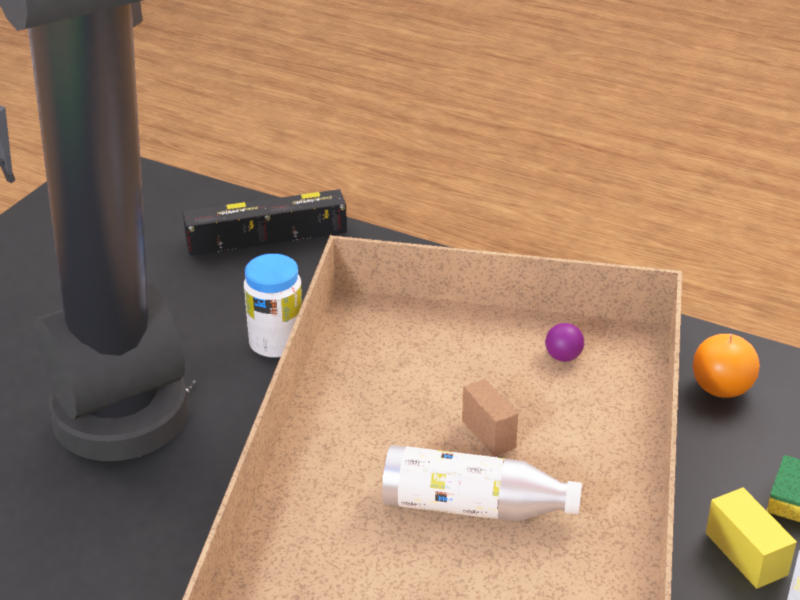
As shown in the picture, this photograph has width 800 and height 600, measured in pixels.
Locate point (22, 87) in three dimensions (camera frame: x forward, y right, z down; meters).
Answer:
(3.758, -1.041, -0.586)

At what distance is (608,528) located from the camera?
4.257 feet

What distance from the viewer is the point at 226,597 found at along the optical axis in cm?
123.2

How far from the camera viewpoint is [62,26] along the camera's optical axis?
1053 millimetres

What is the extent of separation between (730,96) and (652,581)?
2665mm

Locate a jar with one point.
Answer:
(271, 302)

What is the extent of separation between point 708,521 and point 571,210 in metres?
2.01

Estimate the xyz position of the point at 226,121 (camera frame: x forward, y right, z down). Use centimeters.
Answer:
(359.9, -45.8, -47.1)

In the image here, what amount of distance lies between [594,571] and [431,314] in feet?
1.37

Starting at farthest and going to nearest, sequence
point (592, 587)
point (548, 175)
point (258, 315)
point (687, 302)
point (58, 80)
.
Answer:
point (548, 175)
point (687, 302)
point (258, 315)
point (592, 587)
point (58, 80)

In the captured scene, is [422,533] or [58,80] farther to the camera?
[422,533]

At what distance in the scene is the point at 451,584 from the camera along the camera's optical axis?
1243 millimetres

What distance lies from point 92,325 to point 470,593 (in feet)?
1.43

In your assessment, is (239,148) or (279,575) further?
(239,148)

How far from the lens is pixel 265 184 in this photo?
3346 millimetres

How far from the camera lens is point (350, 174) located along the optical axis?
11.094 ft

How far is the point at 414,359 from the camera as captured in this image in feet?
4.93

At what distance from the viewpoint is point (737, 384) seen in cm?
141.8

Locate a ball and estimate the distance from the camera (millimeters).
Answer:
(564,342), 1471 millimeters
